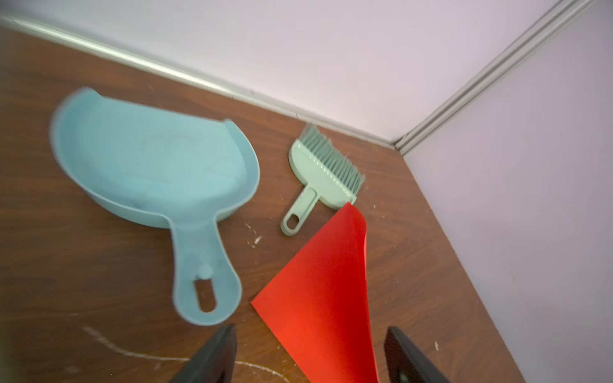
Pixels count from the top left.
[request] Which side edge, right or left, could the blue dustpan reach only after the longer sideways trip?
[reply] Right.
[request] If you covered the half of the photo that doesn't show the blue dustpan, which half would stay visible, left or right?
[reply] Left.
